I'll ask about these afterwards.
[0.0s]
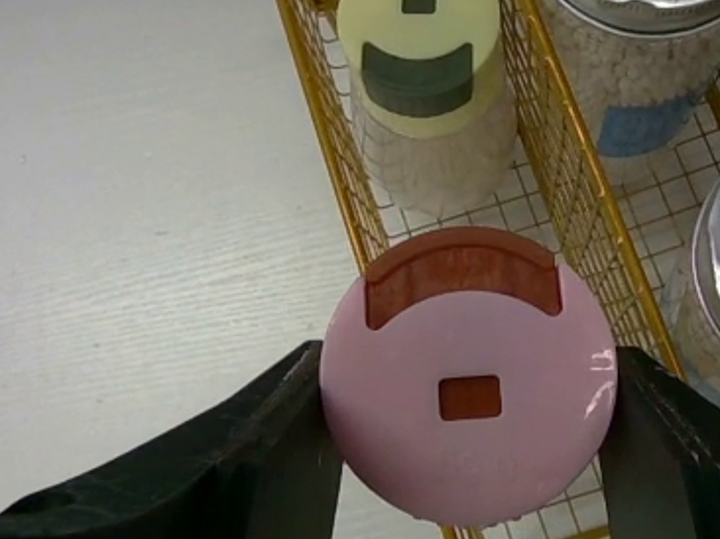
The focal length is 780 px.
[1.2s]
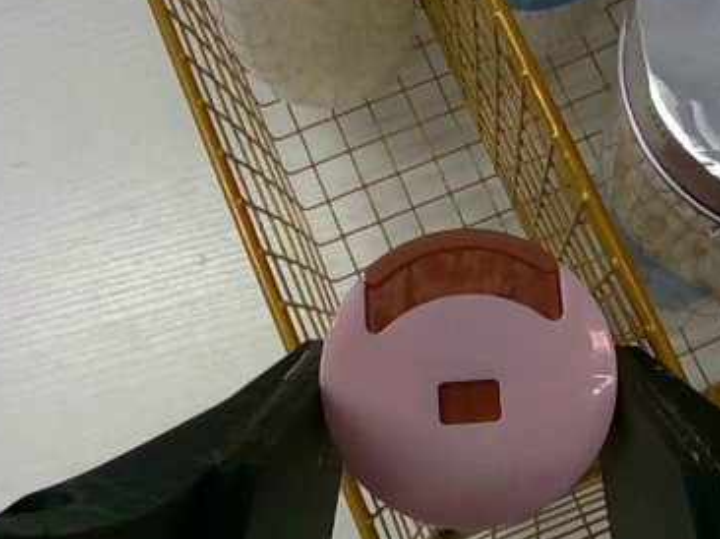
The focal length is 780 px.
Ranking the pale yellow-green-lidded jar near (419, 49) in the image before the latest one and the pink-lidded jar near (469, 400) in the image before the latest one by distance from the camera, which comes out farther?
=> pale yellow-green-lidded jar
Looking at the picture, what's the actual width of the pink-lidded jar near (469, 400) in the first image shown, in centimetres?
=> 4.5
